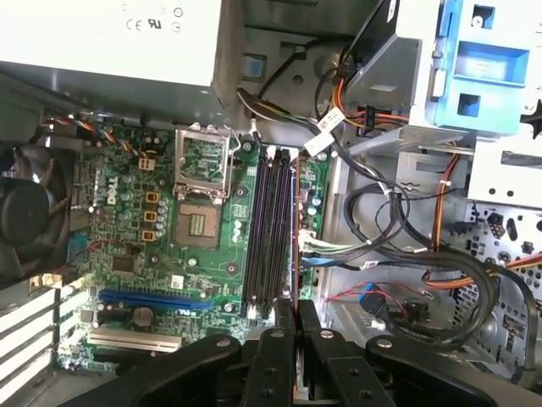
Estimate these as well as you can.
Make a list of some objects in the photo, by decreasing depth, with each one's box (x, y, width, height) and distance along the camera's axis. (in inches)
green motherboard: [57, 125, 272, 246]; 12.7 in
black cable bundle: [239, 89, 299, 299]; 10.2 in
black cooling fan: [0, 146, 73, 137]; 8.9 in

